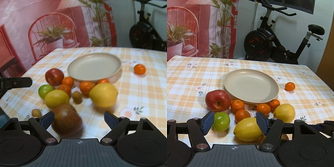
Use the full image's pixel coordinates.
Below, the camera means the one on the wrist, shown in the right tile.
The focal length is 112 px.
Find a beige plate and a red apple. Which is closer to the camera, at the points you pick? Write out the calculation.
Beige plate: at (249, 83), depth ≈ 41.7 cm
Red apple: at (218, 100), depth ≈ 27.7 cm
Depths: 27.7 < 41.7
Answer: red apple
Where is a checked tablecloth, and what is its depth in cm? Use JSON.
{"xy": [180, 87], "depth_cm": 36.9}
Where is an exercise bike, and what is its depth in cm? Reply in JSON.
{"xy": [277, 41], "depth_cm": 123.5}
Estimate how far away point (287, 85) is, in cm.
40.4
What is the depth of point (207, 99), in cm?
27.7
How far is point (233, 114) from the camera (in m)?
0.30
